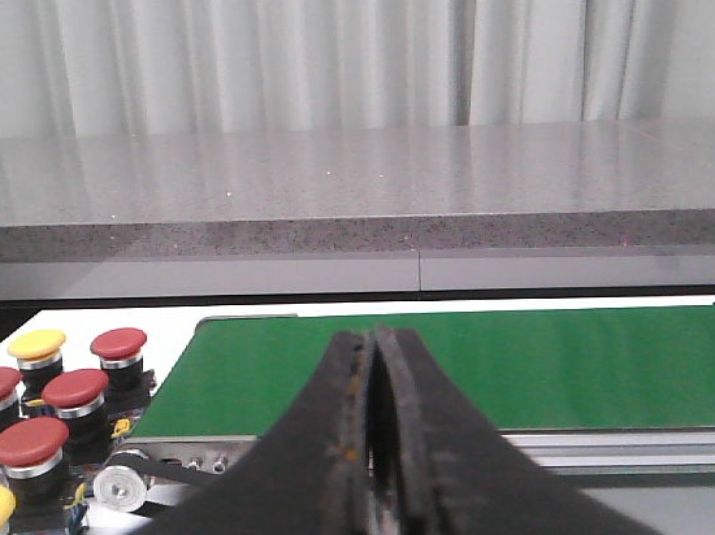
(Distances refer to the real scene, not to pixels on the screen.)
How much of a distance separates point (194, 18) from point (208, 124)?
0.19 metres

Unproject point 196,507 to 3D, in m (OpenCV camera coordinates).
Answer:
(-0.016, 0.024, 0.066)

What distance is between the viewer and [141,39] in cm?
111.6

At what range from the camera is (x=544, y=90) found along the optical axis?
46.99 inches

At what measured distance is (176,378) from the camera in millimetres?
423

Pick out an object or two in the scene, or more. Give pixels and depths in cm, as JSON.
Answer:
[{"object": "green conveyor belt", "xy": [512, 364], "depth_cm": 41.4}]

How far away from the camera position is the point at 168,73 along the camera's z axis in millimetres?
1159

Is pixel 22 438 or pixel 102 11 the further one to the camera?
pixel 102 11

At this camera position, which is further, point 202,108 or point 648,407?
point 202,108

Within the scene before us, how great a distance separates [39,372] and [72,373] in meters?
0.06

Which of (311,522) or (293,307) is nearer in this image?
(311,522)

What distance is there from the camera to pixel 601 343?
16.98 inches

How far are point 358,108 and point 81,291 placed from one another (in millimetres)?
657

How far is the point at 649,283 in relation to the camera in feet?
2.17

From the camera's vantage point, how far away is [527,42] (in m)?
1.17

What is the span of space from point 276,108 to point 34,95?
0.45 m

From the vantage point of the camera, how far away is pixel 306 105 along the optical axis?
120.1cm

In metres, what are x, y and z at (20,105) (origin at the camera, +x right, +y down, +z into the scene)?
(-0.624, -0.300, 1.184)
